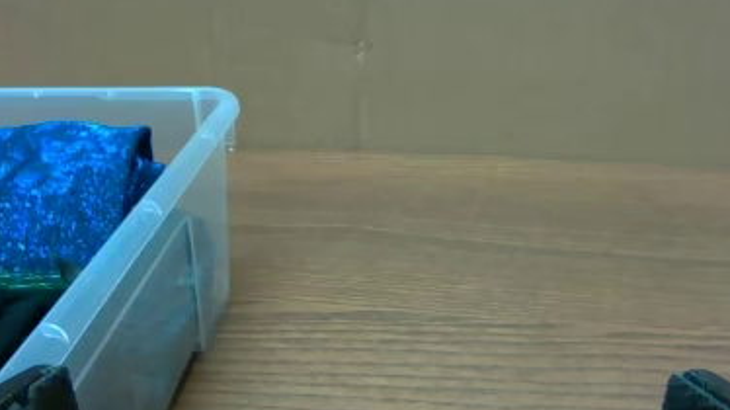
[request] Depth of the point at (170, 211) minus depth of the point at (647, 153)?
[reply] -33.2 cm
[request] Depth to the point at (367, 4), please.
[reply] 59.7 cm
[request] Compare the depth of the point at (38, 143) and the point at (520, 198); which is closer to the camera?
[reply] the point at (38, 143)
